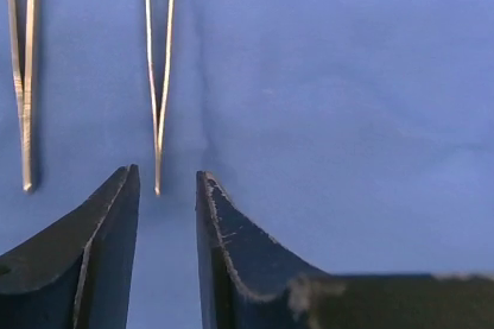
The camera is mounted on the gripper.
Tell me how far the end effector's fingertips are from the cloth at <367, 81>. 9.1 cm.
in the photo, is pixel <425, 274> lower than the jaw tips Yes.
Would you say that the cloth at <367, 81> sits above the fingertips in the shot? Yes.
